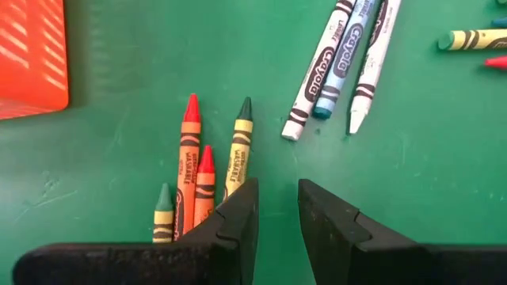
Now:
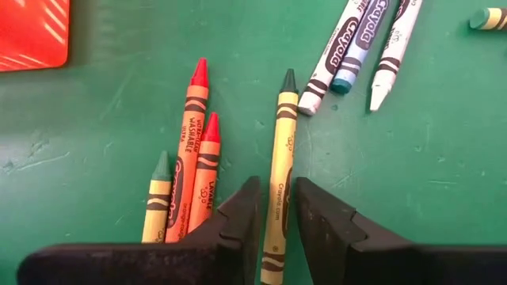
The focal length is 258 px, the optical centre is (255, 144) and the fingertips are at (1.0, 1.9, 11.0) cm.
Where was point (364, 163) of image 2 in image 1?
[347, 182]
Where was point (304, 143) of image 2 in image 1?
[291, 167]
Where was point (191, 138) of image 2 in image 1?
[188, 171]
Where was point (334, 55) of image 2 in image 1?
[312, 84]
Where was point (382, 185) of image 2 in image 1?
[364, 201]
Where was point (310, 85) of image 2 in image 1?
[292, 114]
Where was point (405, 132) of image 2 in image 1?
[383, 151]
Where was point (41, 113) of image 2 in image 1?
[48, 154]
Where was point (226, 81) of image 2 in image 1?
[217, 114]
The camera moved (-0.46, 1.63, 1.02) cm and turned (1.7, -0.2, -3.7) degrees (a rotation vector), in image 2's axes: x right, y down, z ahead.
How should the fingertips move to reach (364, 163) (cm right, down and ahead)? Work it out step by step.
In image 1: (347, 182)
Lens distortion: small
Without the rotation = (347, 182) rotated by (-1.7, 0.2, 3.7) degrees = (346, 196)
Parallax in y = 196 - 163 = 33 px
Pixels from centre = 196 - 144 = 52 px
Depth = (focal length * move down - pixels from centre * move ahead) / parallax = (258 * 1.63 - 52 * 1.02) / 33 = (420.54 - 53.04) / 33 = 367.5 / 33 = 11.1 cm
Right of the camera = (x - centre x) * depth / focal length = (364 - 255) * 11.1 / 258 = 4.7 cm
Down from the camera = (y - centre y) * depth / focal length = (163 - 144) * 11.1 / 258 = 0.8 cm
Offset = (right, down, depth) - fingertips = (4.7, 0.8, 11.1) - (1.0, 1.9, 11.0) = (3.7, -1.1, 0.1) cm
Between the fingers? maybe
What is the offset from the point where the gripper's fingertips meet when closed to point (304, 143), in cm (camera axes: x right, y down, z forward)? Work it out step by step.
In image 1: (291, 167)
Lens distortion: small
Without the rotation = (291, 167) rotated by (-1.7, 0.2, 3.7) degrees = (290, 177)
Parallax in y = 177 - 143 = 34 px
Pixels from centre = 177 - 144 = 33 px
Depth = (focal length * move down - pixels from centre * move ahead) / parallax = (258 * 1.63 - 33 * 1.02) / 34 = (420.54 - 33.66) / 34 = 386.88 / 34 = 11.4 cm
Right of the camera = (x - centre x) * depth / focal length = (304 - 255) * 11.4 / 258 = 2.2 cm
Down from the camera = (y - centre y) * depth / focal length = (143 - 144) * 11.4 / 258 = 0.0 cm
Offset = (right, down, depth) - fingertips = (2.2, 0.0, 11.4) - (1.0, 1.9, 11.0) = (1.2, -1.9, 0.4) cm
Between the fingers? maybe
